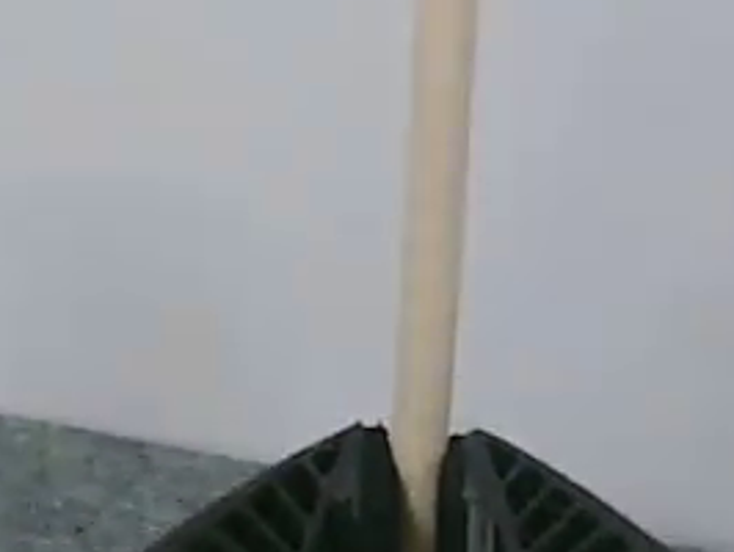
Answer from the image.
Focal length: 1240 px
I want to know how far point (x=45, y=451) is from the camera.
45.9 cm.

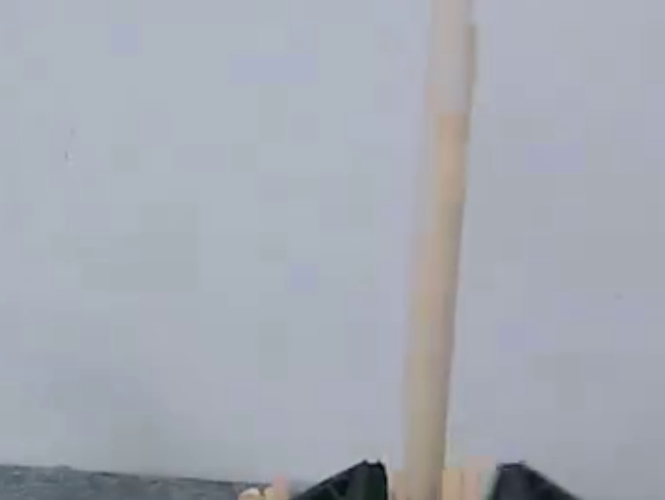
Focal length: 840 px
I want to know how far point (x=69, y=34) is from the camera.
39.1 cm.

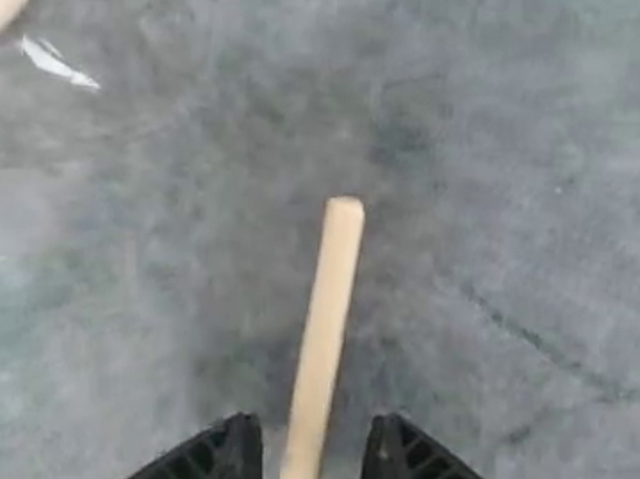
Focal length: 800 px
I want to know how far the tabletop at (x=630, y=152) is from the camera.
12.2 cm.

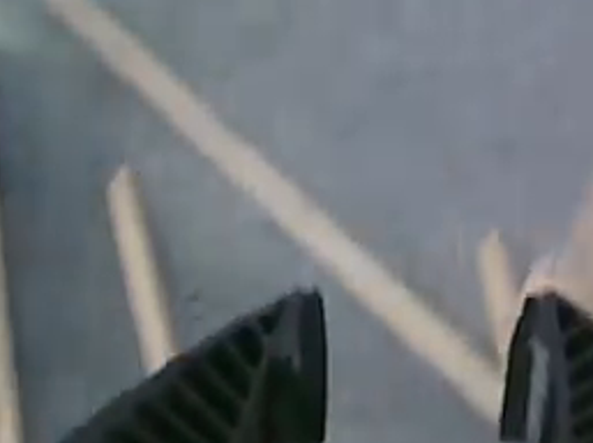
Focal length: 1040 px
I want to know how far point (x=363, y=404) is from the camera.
29.1 cm.

